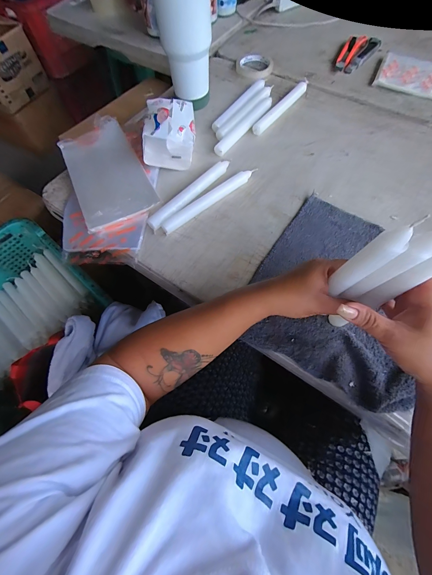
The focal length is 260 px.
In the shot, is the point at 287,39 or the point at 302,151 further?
the point at 287,39

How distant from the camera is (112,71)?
155.3cm

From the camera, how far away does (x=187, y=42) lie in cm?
49.1

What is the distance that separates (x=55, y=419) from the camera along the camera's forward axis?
8.64 inches

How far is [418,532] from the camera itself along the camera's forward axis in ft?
0.840

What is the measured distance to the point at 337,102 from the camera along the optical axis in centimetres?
60.2

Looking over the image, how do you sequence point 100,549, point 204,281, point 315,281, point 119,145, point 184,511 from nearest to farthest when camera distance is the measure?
1. point 100,549
2. point 184,511
3. point 315,281
4. point 204,281
5. point 119,145

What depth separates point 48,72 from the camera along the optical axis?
140.1 cm

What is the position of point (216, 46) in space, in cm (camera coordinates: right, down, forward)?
(0.1, -66.8, 72.5)

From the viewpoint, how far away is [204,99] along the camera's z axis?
601 millimetres

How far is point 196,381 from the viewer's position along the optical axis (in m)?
0.487

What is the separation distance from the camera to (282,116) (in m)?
0.576

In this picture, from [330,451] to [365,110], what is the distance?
2.285 feet

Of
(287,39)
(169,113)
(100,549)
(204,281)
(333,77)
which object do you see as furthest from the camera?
(287,39)

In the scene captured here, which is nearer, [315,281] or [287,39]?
[315,281]

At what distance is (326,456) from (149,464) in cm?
33.4

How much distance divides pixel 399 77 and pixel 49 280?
100.9cm

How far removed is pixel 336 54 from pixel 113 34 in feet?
2.080

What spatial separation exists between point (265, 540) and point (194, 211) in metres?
0.426

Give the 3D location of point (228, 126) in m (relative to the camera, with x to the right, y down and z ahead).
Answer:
(0.026, -0.338, 0.547)

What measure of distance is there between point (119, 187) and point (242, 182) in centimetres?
22.3

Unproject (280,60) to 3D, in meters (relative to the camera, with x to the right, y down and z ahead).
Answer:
(0.166, -0.588, 0.676)

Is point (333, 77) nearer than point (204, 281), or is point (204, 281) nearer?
point (204, 281)
